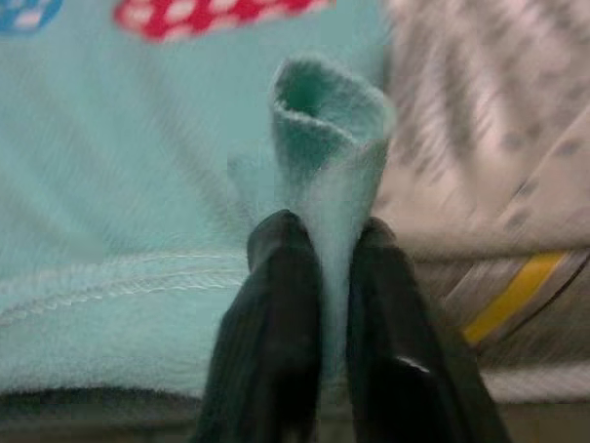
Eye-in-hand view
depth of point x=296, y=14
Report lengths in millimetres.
202mm
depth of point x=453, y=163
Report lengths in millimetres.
156mm
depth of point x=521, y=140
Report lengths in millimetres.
159mm
